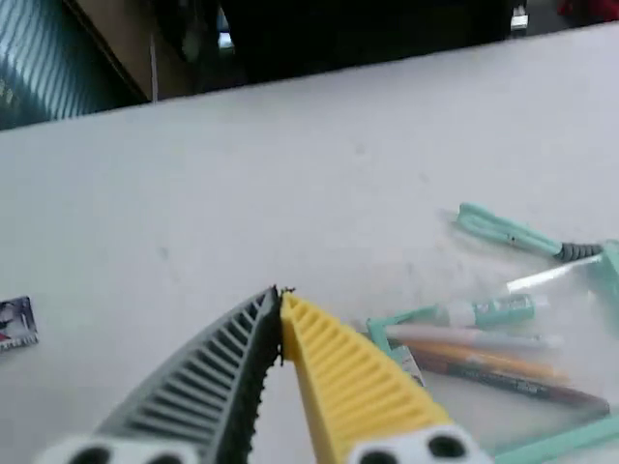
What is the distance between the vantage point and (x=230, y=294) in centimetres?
41.3

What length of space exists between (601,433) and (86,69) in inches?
50.74

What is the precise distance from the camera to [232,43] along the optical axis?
2.445 feet

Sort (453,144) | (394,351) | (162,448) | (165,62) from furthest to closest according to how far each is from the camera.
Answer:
1. (165,62)
2. (453,144)
3. (394,351)
4. (162,448)

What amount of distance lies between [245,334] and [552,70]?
54.5cm

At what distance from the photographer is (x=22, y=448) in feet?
1.174

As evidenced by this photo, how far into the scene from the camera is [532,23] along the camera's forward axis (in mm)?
1698

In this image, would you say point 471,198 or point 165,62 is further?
point 165,62

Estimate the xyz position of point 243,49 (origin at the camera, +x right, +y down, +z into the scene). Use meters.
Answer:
(-0.112, -0.304, 0.726)

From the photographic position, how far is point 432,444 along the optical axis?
0.078m

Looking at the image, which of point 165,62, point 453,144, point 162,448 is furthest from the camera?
point 165,62

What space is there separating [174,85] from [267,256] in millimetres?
1306

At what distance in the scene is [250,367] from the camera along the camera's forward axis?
10.2 cm

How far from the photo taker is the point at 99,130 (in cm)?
53.8

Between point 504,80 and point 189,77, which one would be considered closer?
point 504,80

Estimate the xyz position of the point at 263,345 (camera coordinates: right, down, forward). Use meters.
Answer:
(-0.012, 0.029, 0.114)

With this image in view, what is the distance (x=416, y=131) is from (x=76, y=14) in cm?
94.1

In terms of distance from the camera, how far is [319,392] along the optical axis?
93 mm

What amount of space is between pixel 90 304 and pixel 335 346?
384mm

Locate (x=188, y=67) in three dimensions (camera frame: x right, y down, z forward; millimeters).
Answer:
(-460, -621, 1643)

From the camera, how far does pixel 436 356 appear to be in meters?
0.356

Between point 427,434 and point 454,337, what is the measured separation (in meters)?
0.303

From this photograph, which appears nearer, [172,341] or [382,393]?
[382,393]
